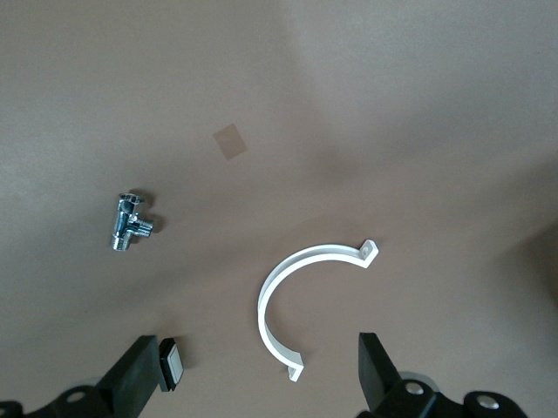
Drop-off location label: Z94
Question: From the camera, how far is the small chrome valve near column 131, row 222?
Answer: approximately 340 millimetres

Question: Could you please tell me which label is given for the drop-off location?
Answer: The drop-off location is labelled Z94.

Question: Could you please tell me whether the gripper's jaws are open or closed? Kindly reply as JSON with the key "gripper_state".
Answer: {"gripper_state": "open"}

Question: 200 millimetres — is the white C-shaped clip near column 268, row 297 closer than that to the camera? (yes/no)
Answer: no

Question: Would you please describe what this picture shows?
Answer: A small shiny metal fitting and a white curved piece lie on a plain beige surface, with parts of a black gripper visible along the bottom edge.

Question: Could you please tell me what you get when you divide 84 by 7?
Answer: It is 12

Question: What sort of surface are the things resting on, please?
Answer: A plain, smooth beige surface

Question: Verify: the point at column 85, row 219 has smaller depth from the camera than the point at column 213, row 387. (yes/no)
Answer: yes

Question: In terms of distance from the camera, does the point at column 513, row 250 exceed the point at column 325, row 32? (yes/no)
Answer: yes

